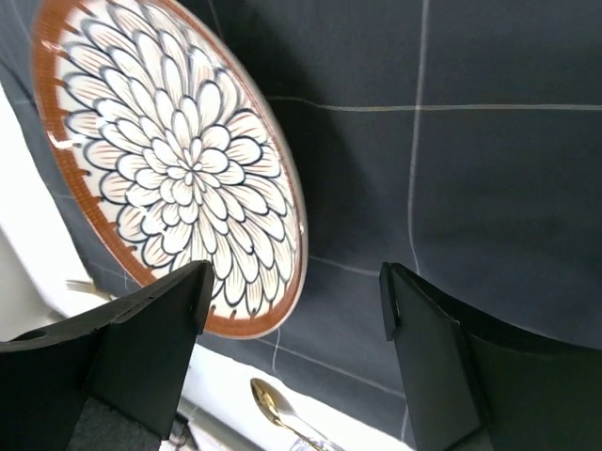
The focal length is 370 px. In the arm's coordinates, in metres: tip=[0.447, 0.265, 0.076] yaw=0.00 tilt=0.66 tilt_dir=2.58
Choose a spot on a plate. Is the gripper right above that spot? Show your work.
Plate: at (167, 145)
Going straight down, the gripper lands at: (348, 222)
Error right in the image ≈ -0.122 m
Error up in the image ≈ 0.019 m
Image right, in the arm's axes = (cos(yaw), sin(yaw)) = (cos(0.00), sin(0.00)) = (1.000, 0.000)
Image up, in the arm's axes = (-sin(yaw), cos(yaw)) = (0.000, 1.000)
Move = error right * image right + error up * image up = -0.122 * (1.000, 0.000) + 0.019 * (0.000, 1.000) = (-0.122, 0.019) m
Target = tip + move = (0.447, 0.265) + (-0.122, 0.019) = (0.325, 0.284) m
Distance to move = sqrt((-0.122)^2 + 0.019^2) = 0.123 m
Lined up (within 0.02 m)? 0.123 >= 0.02, so no
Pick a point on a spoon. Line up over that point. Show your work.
Spoon: at (275, 406)
Going straight down, the gripper lands at: (348, 222)
Error right in the image ≈ -0.071 m
Error up in the image ≈ -0.229 m
Image right, in the arm's axes = (cos(yaw), sin(yaw)) = (cos(0.00), sin(0.00)) = (1.000, 0.000)
Image up, in the arm's axes = (-sin(yaw), cos(yaw)) = (0.000, 1.000)
Move = error right * image right + error up * image up = -0.071 * (1.000, 0.000) + (-0.229) * (0.000, 1.000) = (-0.071, -0.229) m
Target = tip + move = (0.447, 0.265) + (-0.071, -0.229) = (0.376, 0.036) m
Distance to move = sqrt((-0.071)^2 + (-0.229)^2) = 0.240 m
Already lined up (within 0.02 m)? 0.240 >= 0.02, so no
